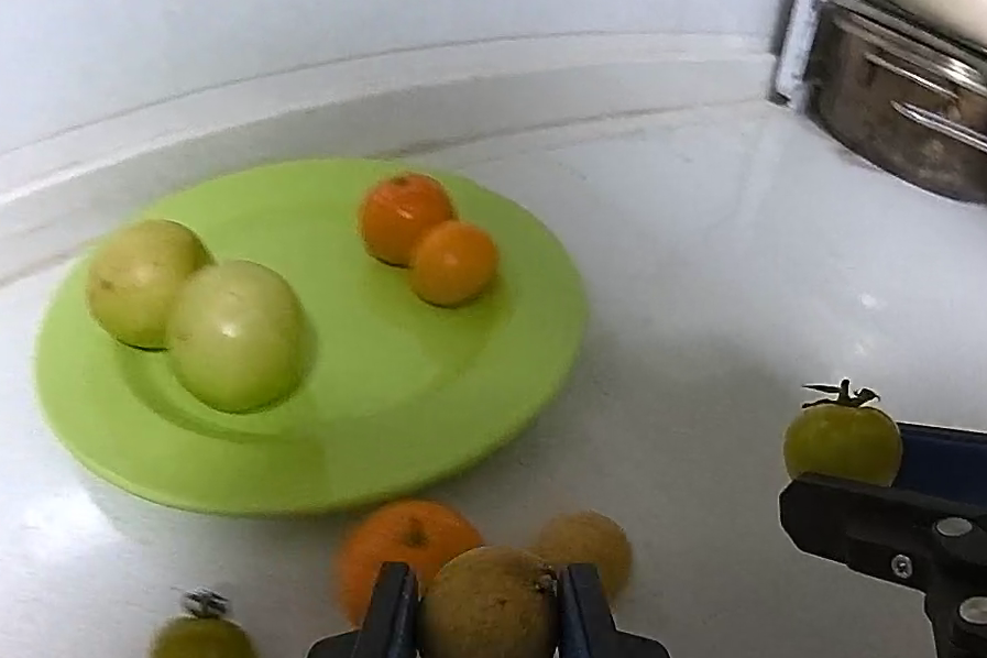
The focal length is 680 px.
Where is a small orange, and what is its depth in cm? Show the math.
Position in the image: (398, 207)
Opposite edges: (367, 248), (435, 179)
Size in the image = √((435 − 367)² + (248 − 179)²) = 97 px
Real size ≈ 4.2 cm
Depth = focal length × real size ÷ size in the image = 680 × 4.2 ÷ 97 = 29.4 cm
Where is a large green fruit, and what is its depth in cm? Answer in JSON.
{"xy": [240, 336], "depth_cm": 20.3}
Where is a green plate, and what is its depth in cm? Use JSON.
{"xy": [412, 391], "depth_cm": 23.8}
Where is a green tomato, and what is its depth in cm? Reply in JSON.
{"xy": [839, 435], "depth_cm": 14.2}
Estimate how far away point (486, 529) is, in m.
0.207
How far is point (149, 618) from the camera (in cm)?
17.5
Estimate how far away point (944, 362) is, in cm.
29.0
